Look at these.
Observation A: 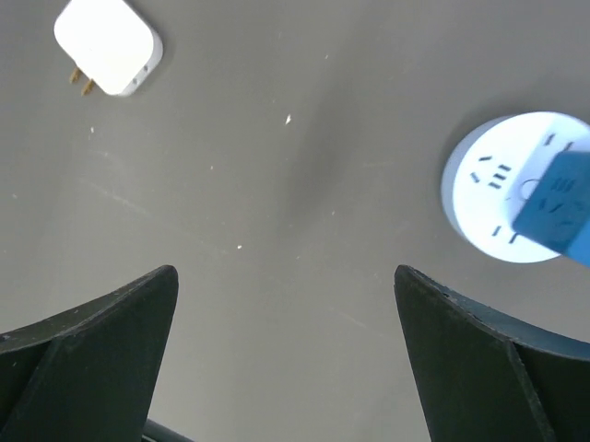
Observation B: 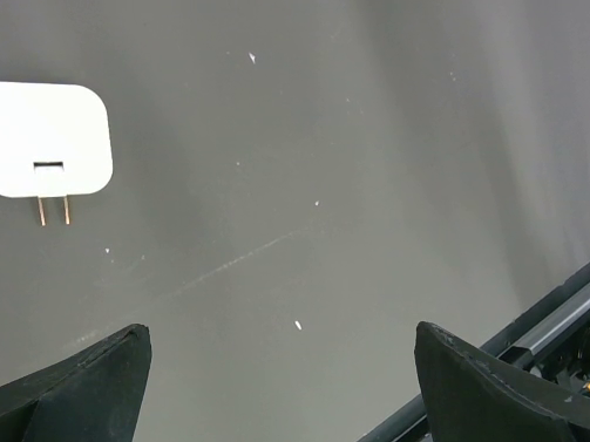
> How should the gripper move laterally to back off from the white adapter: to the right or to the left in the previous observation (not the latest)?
left
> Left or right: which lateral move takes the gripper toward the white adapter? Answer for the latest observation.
left
